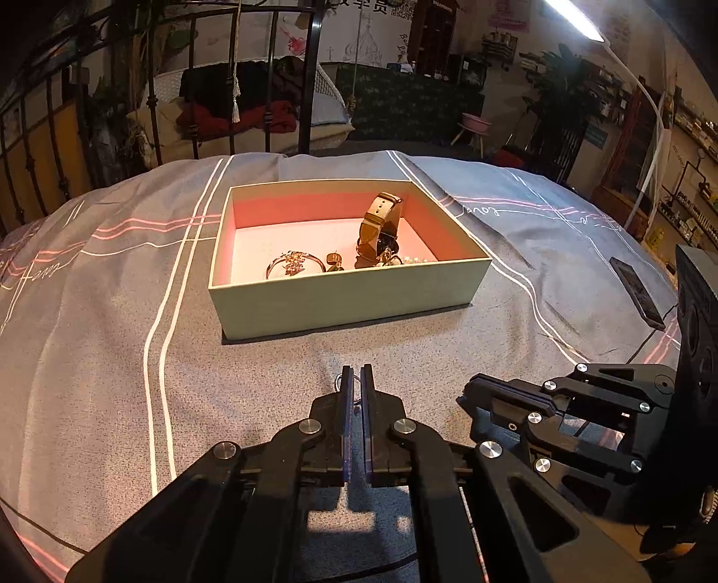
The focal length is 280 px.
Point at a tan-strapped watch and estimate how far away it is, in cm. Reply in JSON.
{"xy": [382, 217], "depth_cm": 21.6}
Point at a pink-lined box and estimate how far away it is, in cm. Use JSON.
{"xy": [315, 217], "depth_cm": 28.5}
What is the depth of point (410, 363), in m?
0.17
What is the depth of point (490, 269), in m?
0.26
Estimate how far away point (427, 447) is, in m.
0.07
